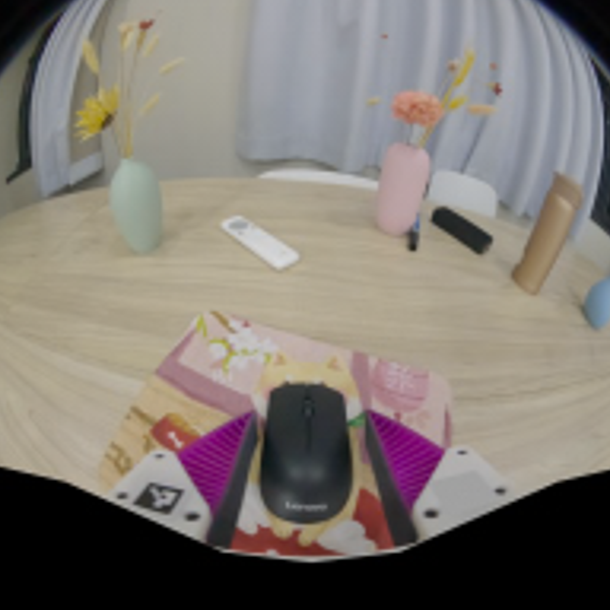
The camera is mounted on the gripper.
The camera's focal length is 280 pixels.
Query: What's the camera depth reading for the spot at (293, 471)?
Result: Close to 13.7 cm.
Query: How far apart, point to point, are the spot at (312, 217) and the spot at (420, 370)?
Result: Around 30.2 cm.
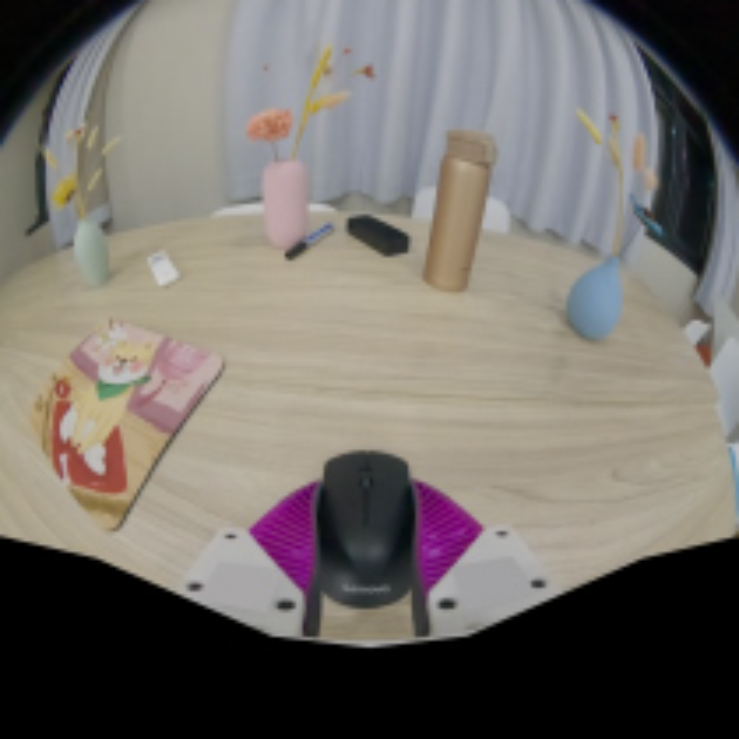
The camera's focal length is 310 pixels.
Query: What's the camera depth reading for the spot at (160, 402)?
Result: Close to 23.3 cm.
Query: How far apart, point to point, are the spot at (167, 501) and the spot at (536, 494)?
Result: Around 28.5 cm.
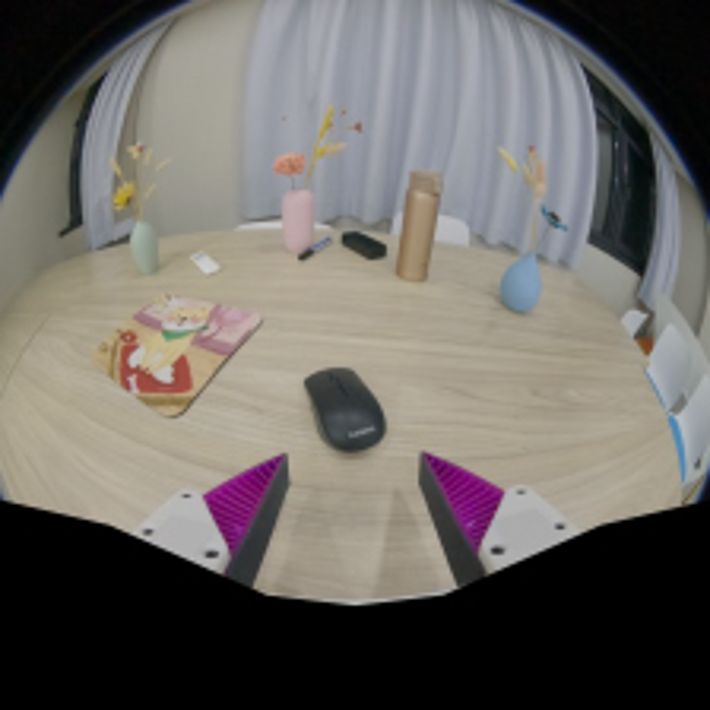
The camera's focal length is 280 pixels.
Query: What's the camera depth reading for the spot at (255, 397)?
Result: Close to 28.4 cm.
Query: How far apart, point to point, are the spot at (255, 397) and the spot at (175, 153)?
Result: Around 135.5 cm.
